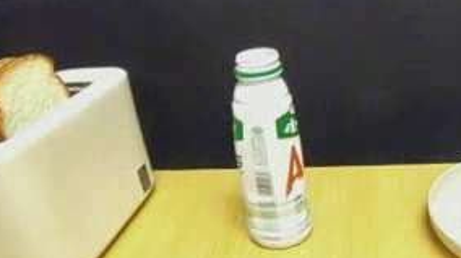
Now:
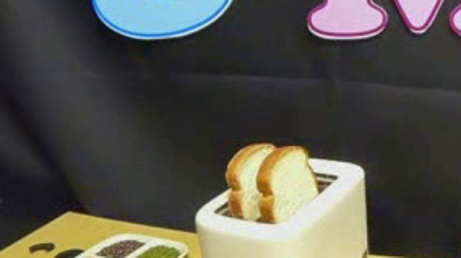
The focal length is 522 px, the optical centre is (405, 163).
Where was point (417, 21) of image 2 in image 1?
out of view
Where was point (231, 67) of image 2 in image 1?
out of view
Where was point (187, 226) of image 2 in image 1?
out of view
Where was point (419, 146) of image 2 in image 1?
[205, 43]
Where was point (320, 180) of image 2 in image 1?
[71, 90]
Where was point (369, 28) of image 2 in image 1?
out of view
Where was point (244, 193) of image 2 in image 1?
out of view
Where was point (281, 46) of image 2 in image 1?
out of view
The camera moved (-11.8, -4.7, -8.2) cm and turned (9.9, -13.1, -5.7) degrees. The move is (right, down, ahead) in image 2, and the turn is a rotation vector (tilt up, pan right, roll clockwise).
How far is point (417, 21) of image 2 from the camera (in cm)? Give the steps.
In image 1: out of view, so can't triangulate
Depth by eye ≈ 72.0 cm
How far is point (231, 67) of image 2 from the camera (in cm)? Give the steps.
In image 1: out of view, so can't triangulate
Depth by eye ≈ 75.5 cm
